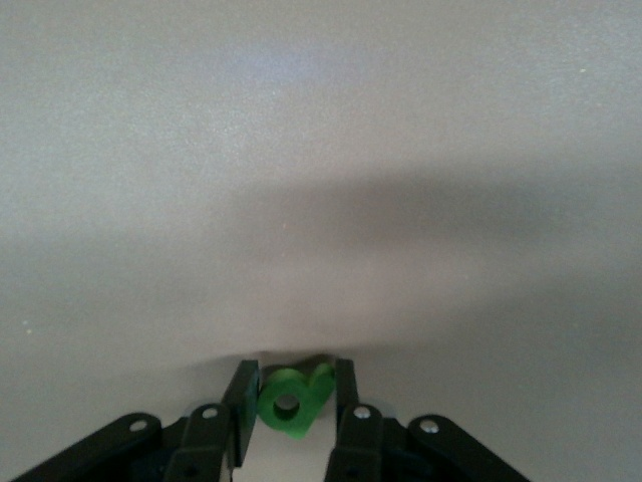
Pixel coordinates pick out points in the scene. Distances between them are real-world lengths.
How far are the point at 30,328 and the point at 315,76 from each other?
161 mm

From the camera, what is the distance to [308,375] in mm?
167

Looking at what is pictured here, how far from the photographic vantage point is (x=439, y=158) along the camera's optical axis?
0.15 metres

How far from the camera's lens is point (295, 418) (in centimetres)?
15.2

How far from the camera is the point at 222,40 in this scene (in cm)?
14.3

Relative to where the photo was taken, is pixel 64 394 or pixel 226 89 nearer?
pixel 226 89

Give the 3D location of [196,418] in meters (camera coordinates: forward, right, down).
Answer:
(0.115, -0.038, 0.052)

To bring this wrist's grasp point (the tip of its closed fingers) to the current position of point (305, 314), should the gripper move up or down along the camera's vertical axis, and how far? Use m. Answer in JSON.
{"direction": "up", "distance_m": 0.030}

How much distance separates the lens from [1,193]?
6.15 inches

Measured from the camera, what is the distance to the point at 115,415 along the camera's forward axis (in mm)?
174

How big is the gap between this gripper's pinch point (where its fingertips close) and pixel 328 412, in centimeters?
2.1

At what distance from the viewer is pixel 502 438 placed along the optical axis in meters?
0.17

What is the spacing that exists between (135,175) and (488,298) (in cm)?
15.0

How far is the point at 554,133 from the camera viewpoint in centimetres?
14.5

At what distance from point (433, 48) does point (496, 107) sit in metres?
0.03

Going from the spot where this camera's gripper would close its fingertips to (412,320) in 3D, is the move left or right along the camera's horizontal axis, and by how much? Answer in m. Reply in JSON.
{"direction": "right", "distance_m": 0.048}

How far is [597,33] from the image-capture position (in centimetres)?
13.8

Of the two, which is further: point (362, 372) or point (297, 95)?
point (362, 372)

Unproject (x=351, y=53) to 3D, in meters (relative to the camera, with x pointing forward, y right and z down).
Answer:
(0.142, 0.010, -0.069)

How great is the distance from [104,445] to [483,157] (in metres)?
0.15

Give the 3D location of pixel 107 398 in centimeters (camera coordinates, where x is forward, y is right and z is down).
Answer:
(17.2, -9.7, 7.0)

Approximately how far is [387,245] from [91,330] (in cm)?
13.2

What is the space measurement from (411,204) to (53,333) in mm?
162

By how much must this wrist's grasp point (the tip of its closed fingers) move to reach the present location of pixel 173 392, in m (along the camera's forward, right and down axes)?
(0.007, -0.056, 0.006)
